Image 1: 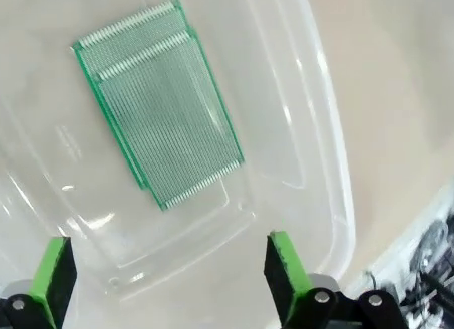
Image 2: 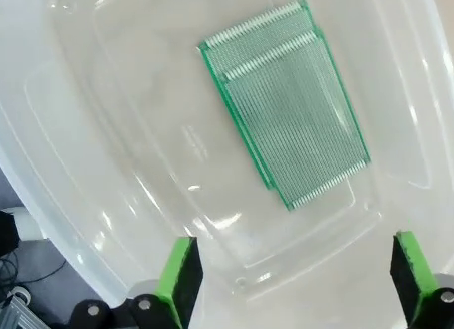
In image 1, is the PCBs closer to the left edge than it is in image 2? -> Yes
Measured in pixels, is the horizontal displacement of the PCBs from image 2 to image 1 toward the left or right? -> Left
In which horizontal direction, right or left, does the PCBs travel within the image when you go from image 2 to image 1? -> Left
